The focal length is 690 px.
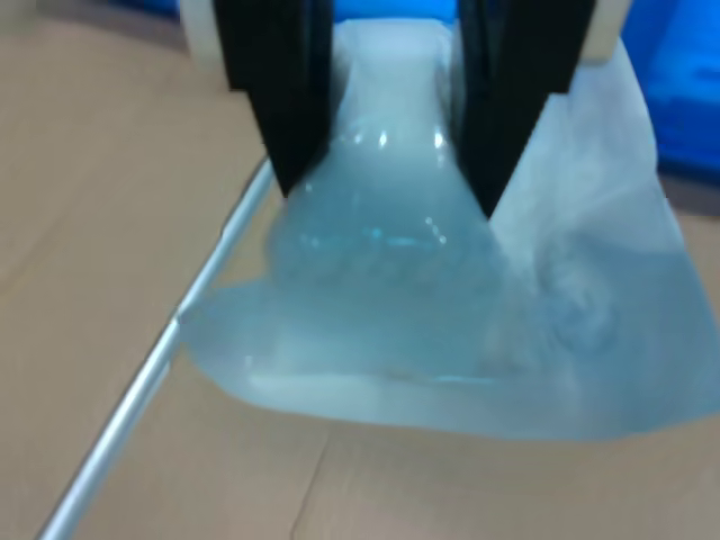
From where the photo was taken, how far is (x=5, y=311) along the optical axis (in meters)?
0.293

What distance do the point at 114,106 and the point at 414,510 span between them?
0.811 ft

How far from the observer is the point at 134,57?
376 millimetres

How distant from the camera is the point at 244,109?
1.168 ft

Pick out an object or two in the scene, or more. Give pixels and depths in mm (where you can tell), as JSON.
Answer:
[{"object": "brown cardboard", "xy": [90, 225], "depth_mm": 317}, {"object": "cotton packet", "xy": [450, 304]}]

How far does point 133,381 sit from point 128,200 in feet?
0.302

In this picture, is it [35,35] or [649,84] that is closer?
[649,84]

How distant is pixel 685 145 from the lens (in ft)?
0.994

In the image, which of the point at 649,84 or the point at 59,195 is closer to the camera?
the point at 649,84

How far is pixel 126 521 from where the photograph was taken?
24.9 centimetres

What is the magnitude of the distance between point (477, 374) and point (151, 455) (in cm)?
12.5

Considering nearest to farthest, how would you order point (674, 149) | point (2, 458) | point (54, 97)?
point (2, 458) → point (674, 149) → point (54, 97)

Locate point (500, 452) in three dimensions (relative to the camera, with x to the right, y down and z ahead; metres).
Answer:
(0.051, 0.069, 0.260)

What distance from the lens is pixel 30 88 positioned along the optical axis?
1.193ft

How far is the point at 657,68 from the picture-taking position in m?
0.280

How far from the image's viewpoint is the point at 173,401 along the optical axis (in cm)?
27.2

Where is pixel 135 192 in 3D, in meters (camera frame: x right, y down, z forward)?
(-0.106, -0.035, 0.327)
